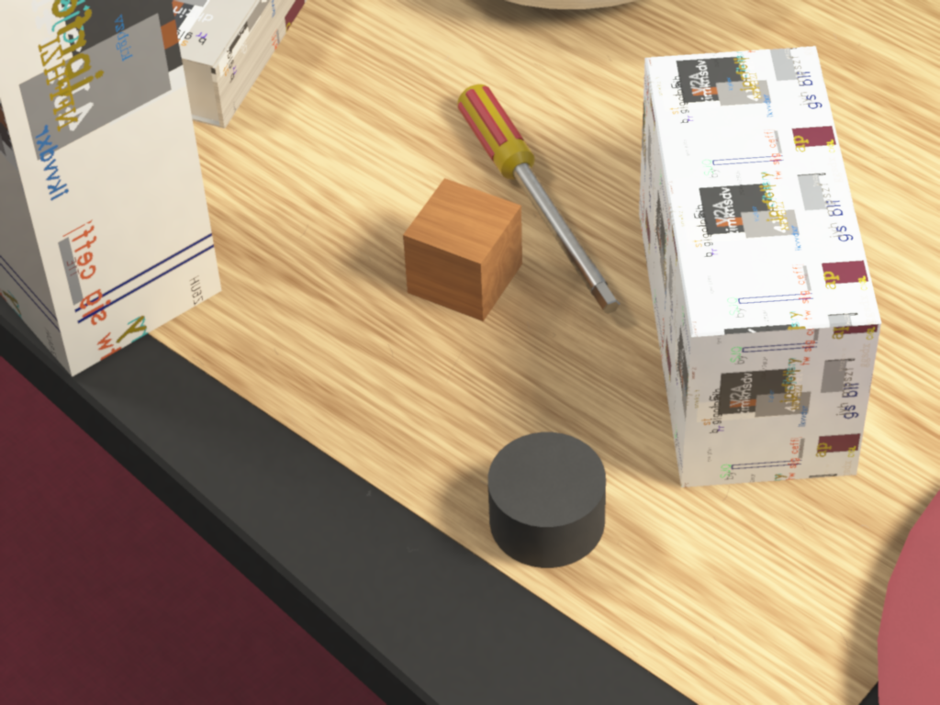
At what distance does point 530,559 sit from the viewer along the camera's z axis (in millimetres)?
768

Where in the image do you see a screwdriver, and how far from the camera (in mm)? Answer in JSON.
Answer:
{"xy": [520, 169], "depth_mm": 875}

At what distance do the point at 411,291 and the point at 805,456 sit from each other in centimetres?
16.2

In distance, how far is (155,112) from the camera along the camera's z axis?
0.772m

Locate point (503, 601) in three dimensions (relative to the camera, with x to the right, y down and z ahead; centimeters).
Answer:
(1.1, 8.2, 76.4)

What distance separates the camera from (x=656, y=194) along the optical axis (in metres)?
0.802

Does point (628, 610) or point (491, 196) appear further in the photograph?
point (491, 196)

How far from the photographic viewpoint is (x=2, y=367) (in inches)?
80.95

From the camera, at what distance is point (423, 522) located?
30.93 inches

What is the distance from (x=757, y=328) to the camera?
0.729 meters

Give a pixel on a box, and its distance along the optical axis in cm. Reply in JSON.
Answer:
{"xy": [755, 268], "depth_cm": 74.5}

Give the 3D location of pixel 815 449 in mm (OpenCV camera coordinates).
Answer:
(116, 33, 778)

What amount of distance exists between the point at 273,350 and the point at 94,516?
114.8 cm

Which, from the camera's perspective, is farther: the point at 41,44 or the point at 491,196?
the point at 491,196

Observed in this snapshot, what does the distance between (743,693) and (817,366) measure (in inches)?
4.22

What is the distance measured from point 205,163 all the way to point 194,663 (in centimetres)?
101.5

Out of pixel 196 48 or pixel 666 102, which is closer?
pixel 666 102

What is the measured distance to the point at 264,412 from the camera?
32.20 inches

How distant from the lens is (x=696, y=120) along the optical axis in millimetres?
789
